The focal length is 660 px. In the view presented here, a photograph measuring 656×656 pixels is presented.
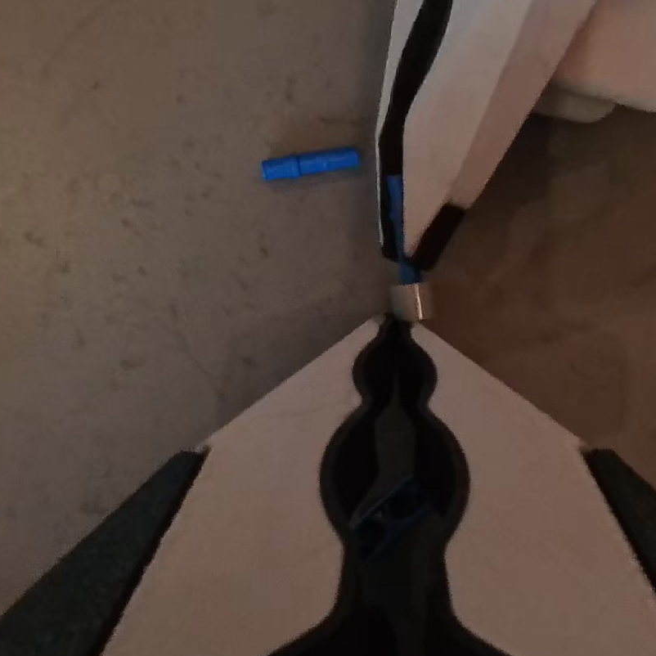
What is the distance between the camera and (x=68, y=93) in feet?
0.591

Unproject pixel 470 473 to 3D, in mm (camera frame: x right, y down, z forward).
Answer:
(20, 20, 88)

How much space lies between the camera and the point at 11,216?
170mm

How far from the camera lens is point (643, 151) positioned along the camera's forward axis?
0.548 feet

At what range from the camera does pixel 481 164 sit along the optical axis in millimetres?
124

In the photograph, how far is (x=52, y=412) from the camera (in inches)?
6.06

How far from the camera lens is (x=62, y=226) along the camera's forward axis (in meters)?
0.168

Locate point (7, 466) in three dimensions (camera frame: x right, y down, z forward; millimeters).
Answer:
(-68, 31, 151)

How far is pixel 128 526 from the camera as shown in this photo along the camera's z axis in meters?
0.084

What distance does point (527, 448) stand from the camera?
91 mm

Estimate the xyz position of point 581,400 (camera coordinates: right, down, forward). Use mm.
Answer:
(60, 18, 147)

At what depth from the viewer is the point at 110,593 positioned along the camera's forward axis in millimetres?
75
